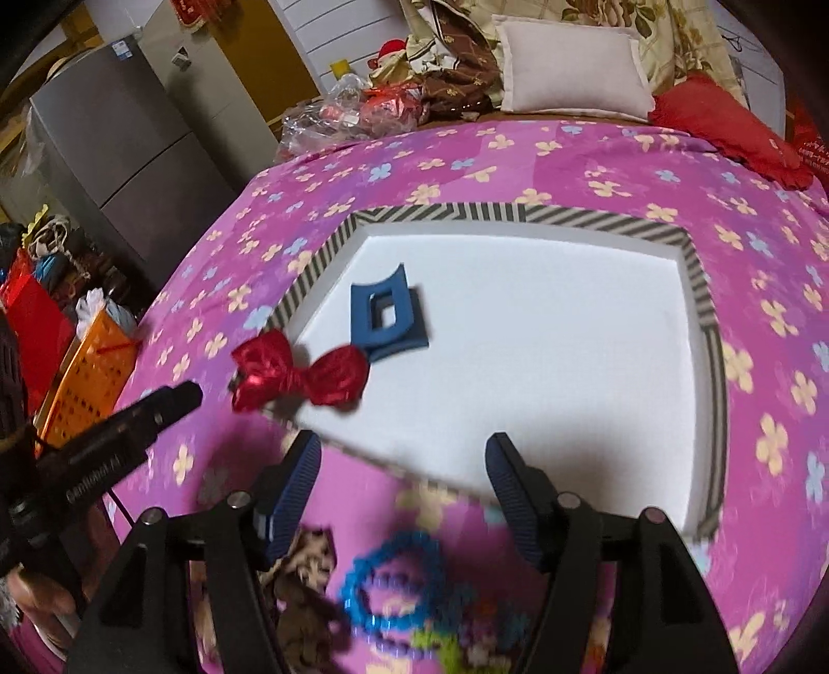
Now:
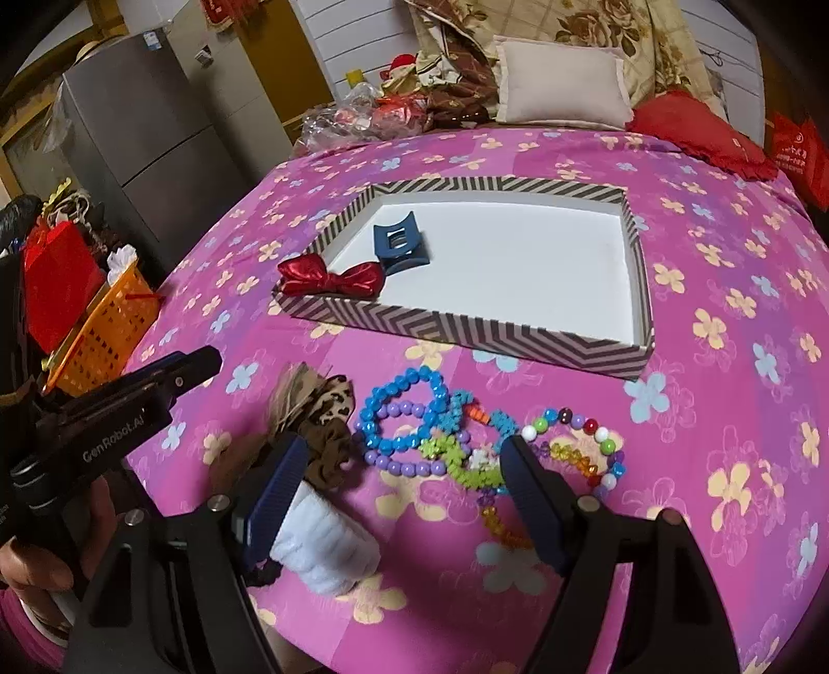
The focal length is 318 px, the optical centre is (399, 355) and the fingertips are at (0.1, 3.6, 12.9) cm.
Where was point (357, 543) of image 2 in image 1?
out of view
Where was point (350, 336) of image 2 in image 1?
[328, 458]
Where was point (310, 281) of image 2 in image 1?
[269, 380]
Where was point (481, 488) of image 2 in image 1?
out of view
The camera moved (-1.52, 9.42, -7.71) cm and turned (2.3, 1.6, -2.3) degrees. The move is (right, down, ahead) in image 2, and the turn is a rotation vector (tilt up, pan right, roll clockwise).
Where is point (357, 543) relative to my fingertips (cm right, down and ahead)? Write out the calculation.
Match in image 1: out of view, so can't triangulate
Depth by eye ≈ 14.6 cm
Right of the camera ≈ -2.3 cm
Down from the camera ≈ 9.9 cm
Offset = (right, down, depth) − fingertips = (-2.3, 9.9, 14.6) − (0.1, 3.6, 12.9) = (-2.4, 6.3, 1.7) cm
If I closed now, would that point be between the fingertips? no
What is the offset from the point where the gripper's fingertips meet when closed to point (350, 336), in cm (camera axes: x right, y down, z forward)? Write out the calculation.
Match in image 1: (328, 458)
Lens distortion: small
With the camera's turn undone = (328, 458) rotated by (-2.3, -1.6, 2.3) degrees = (313, 470)
Disparity in y = 470 − 336 = 134 px
Pixels from centre = 470 − 355 = 115 px
Depth = (focal length × move down − pixels from centre × move ahead) ÷ disparity = (318 × 9.42 − 115 × (-7.71)) ÷ 134 = (2995.56 − (-886.65)) ÷ 134 = 3882.21 ÷ 134 = 29.0 cm
Right of the camera = (x − centre x) × depth ÷ focal length = (350 − 399) × 29.0 ÷ 318 = -4.5 cm
Down from the camera = (y − centre y) × depth ÷ focal length = (336 − 355) × 29.0 ÷ 318 = -1.7 cm
Offset = (right, down, depth) − fingertips = (-4.5, -1.7, 29.0) − (0.1, 3.6, 12.9) = (-4.6, -5.3, 16.1) cm
If I closed now, would that point be between the fingertips? no
